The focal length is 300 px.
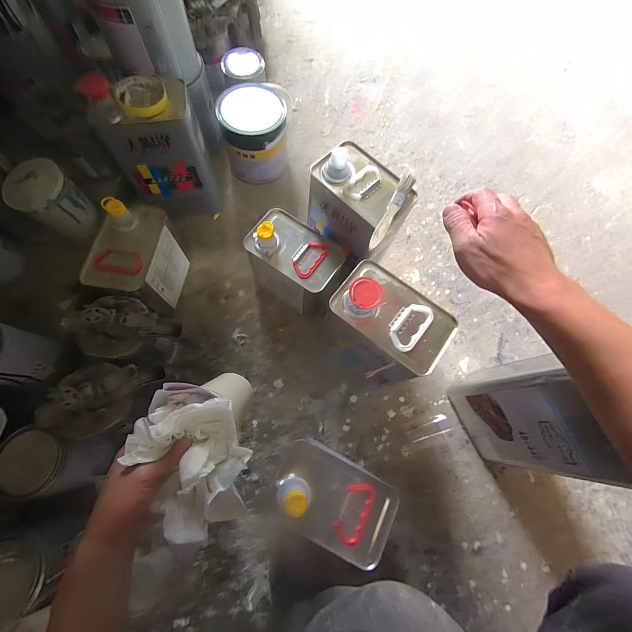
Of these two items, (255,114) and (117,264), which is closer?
(117,264)

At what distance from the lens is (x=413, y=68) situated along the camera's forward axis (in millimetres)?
964

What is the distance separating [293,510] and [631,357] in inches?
14.79

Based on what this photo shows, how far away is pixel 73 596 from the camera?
0.882 feet

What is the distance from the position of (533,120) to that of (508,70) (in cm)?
20.5

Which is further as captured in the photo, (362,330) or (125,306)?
(125,306)

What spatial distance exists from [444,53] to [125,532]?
1.425m

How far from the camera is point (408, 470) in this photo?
1.984 ft

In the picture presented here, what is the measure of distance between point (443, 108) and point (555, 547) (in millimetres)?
1129

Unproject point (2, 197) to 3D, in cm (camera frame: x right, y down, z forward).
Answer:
(-58.7, -22.2, 55.2)

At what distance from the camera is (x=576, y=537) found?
58.5 cm

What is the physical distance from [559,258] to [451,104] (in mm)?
564

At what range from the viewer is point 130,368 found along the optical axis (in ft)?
1.498

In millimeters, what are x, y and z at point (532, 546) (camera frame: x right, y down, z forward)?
(406, 433, 586)

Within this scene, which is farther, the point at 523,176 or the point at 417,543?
the point at 523,176

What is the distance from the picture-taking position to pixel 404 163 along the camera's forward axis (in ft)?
2.791

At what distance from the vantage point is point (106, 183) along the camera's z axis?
0.692 meters

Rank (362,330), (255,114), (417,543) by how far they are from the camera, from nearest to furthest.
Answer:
(362,330)
(417,543)
(255,114)

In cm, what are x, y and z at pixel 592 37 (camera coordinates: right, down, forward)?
(93.6, -94.4, 102.7)

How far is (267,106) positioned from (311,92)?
31.0 cm

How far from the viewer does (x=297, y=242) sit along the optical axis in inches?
22.78

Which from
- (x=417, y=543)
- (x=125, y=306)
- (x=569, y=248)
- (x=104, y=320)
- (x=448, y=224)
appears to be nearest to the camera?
(x=448, y=224)

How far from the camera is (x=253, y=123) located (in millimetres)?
672
